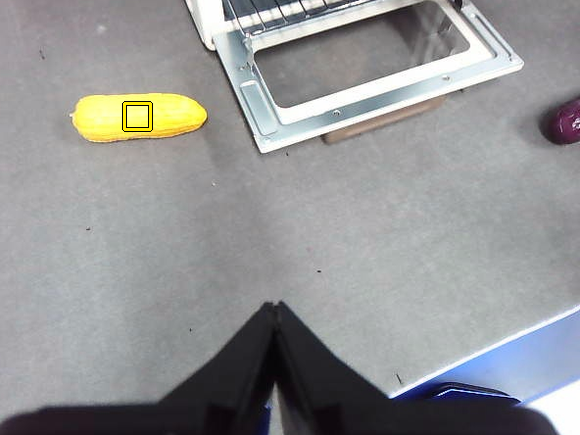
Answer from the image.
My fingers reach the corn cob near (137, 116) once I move 141 mm left, 16 mm up and 363 mm forward.
